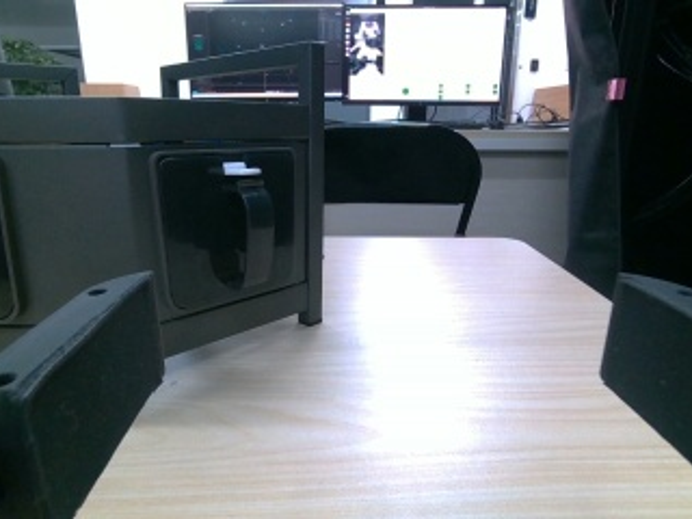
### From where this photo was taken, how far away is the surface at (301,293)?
About 208 mm

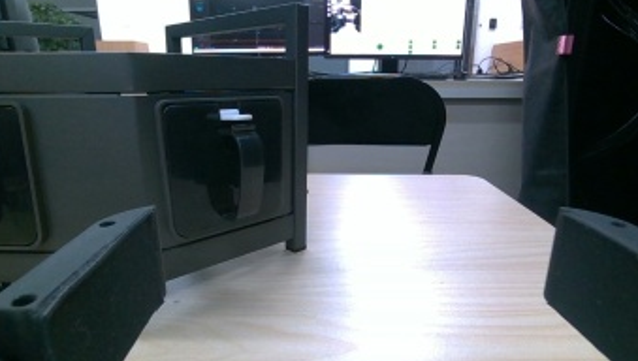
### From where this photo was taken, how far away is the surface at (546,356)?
About 135 mm

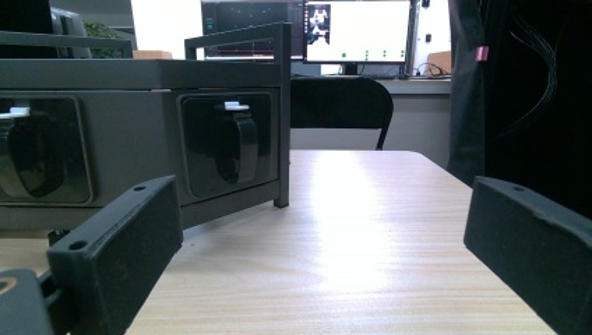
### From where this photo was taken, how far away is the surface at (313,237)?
About 177 mm

